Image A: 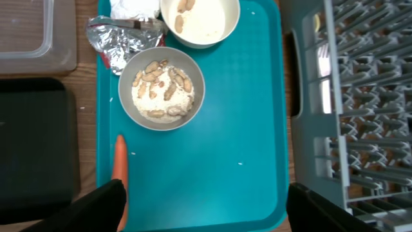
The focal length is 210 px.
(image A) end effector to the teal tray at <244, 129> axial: 9.5 in
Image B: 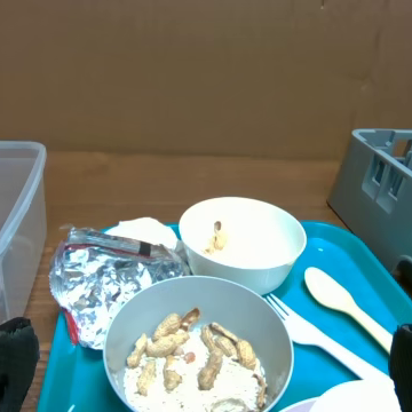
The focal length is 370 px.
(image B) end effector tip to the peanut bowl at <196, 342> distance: 7.6 in
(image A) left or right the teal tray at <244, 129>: right
